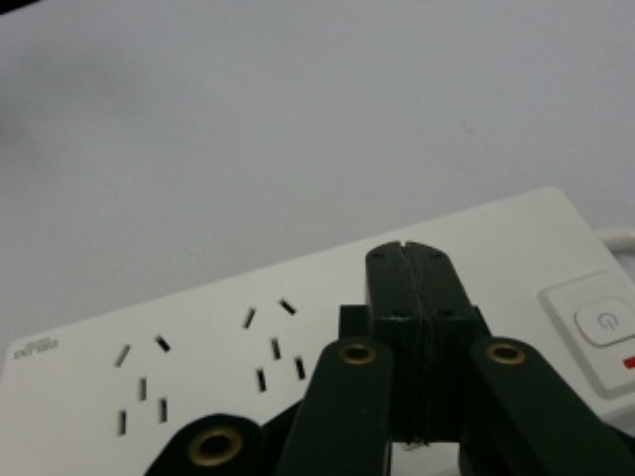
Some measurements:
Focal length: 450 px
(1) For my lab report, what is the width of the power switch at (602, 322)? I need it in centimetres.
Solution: 1.8
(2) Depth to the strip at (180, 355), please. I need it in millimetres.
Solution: 149
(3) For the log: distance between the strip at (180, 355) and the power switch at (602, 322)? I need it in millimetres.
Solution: 135
